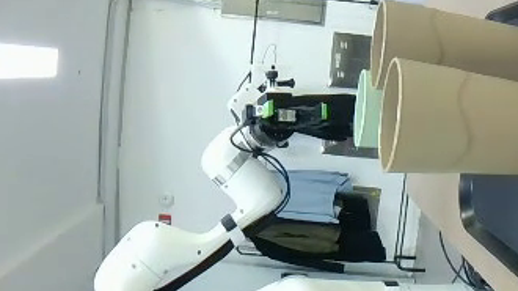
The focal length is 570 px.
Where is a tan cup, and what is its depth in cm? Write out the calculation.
Location: (448, 120)
Opposite edges: (483, 173), (493, 77)
Size in pixels = sqrt((493 - 483)**2 + (173 - 77)**2) = 97 px
True size ~ 7.1 cm
Depth = focal length * true size / size in pixels = 570 * 7.1 / 97 = 41.7 cm
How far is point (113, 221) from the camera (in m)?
4.253
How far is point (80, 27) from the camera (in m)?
3.459
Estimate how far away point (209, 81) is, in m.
4.268
